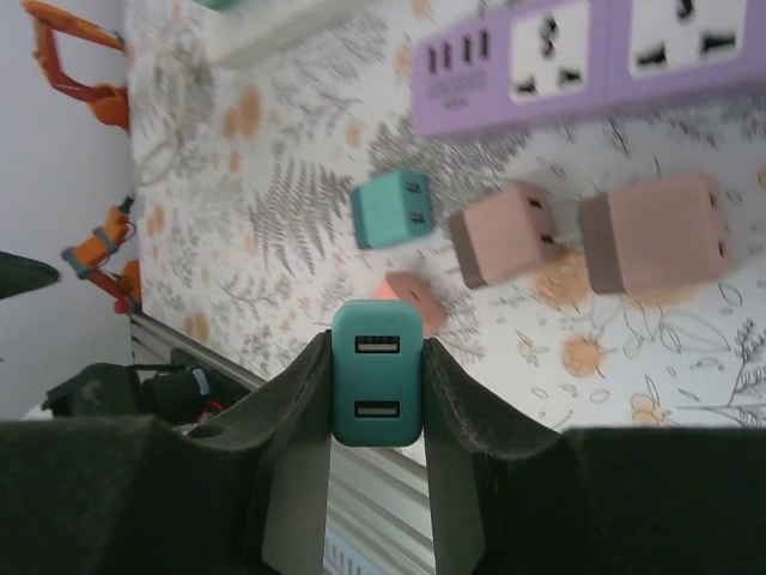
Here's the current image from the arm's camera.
quick one: x, y, z of the white power strip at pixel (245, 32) from the camera in centimeters? axes x forward, y left, z up.
(36.7, 11.0, 19.8)
pos of the teal plug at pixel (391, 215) relative to cam, x forward, y left, z up, in centimeters
(27.4, -0.4, 4.1)
